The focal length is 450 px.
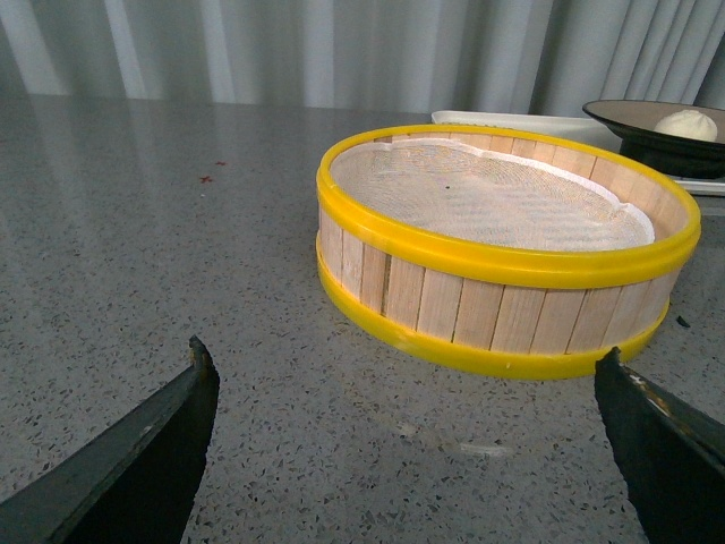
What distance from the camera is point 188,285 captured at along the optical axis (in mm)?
267

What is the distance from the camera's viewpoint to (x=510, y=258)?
0.593 ft

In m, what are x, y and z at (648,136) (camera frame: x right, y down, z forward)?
(0.258, -0.128, 0.403)

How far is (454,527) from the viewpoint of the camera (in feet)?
0.486

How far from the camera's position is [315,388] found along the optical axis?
0.654ft

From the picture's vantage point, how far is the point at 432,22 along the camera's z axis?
0.644 meters

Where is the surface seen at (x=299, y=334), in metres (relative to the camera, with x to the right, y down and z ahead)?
(-0.032, 0.029, 0.231)

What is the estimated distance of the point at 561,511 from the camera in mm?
154

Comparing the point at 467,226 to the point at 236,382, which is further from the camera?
the point at 467,226

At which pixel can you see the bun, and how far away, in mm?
[687,122], 420 mm

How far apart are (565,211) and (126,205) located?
13.26 inches

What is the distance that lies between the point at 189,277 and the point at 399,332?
0.138m

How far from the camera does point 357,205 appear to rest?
0.213 metres

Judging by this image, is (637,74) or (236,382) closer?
(236,382)

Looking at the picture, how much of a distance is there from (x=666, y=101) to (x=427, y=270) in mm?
705

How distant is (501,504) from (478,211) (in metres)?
0.197

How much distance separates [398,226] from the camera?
0.650 ft
